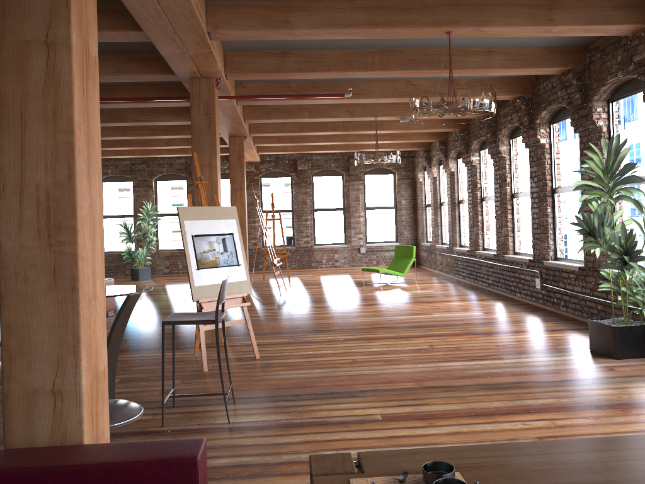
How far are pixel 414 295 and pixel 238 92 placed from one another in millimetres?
4656

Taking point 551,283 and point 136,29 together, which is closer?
point 136,29

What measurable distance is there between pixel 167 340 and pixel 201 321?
3133 millimetres

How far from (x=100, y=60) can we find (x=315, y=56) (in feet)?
8.09

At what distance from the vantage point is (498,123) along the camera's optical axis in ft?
31.3

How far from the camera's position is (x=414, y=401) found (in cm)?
417

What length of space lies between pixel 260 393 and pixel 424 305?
4.70 meters

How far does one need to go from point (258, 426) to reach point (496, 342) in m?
3.23

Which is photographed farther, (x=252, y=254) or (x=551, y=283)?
(x=252, y=254)

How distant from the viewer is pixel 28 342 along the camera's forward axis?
2054 mm

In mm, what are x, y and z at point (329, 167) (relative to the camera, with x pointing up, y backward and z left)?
(1383, -15797, -187)

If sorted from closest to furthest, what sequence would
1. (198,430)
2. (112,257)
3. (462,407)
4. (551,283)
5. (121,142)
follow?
(198,430), (462,407), (551,283), (121,142), (112,257)

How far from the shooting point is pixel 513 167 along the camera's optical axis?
9.55m

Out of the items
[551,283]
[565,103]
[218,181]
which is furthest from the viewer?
[551,283]

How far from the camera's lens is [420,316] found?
25.5ft

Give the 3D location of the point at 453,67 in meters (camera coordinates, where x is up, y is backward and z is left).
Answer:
(1.78, -6.67, -1.56)

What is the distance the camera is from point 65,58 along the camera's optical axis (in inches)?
81.7

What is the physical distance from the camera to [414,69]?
663cm

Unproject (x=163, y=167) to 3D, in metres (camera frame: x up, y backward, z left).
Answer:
(1.34, -15.50, 4.42)

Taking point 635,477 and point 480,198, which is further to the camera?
point 480,198

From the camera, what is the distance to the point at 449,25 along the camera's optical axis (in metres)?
5.17

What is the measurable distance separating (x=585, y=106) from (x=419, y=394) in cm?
440

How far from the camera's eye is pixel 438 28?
517cm
